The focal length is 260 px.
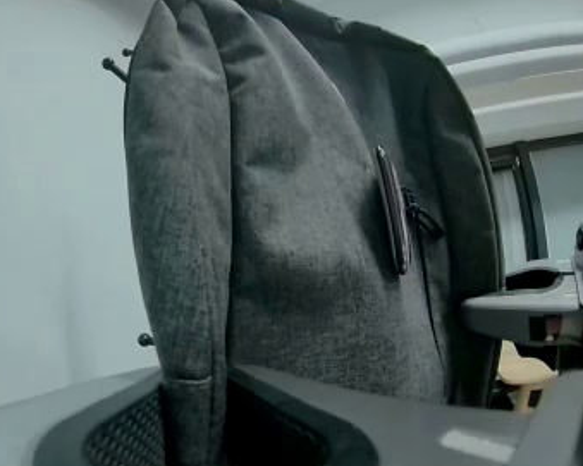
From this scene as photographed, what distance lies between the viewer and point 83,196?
817 millimetres

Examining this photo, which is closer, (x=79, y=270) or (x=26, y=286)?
(x=26, y=286)

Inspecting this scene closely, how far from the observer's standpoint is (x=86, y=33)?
860mm

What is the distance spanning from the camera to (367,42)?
20.9 centimetres

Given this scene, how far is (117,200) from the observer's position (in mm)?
983

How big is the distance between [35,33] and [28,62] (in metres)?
0.188

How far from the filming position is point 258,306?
11.9 cm

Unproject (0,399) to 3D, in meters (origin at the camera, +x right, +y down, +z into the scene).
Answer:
(-0.865, 0.560, 0.385)

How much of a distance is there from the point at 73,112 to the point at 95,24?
63.2cm

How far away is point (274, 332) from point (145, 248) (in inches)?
2.86

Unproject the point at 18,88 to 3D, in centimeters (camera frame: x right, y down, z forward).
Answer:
(-98.1, -59.8, 55.2)

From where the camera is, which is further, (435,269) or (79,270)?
(79,270)

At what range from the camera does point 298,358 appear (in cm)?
12.4

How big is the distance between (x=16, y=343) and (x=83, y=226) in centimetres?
52.2

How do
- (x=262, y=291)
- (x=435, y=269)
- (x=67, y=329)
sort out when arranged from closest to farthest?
(x=262, y=291) → (x=435, y=269) → (x=67, y=329)

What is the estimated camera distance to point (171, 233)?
0.272 feet

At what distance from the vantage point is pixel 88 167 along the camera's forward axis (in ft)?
2.797

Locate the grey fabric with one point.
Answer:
[215,318]
